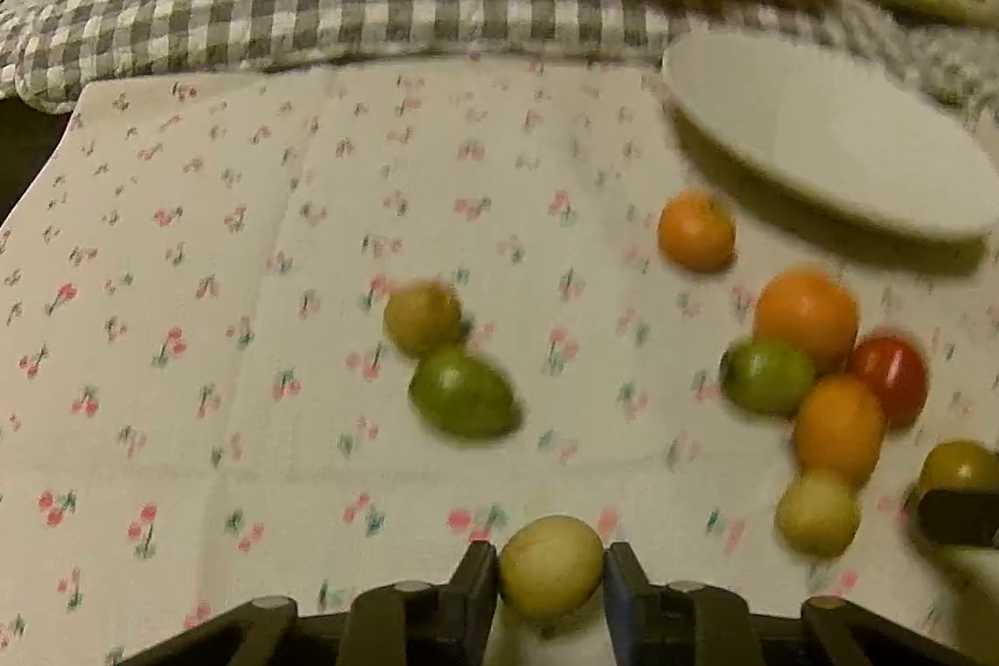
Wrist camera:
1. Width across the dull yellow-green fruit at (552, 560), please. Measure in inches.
1.0 inches
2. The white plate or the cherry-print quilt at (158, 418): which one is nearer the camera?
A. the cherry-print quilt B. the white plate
A
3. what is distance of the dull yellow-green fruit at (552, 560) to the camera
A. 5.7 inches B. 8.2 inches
A
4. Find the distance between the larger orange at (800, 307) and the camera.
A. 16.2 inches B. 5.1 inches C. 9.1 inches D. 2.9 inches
C
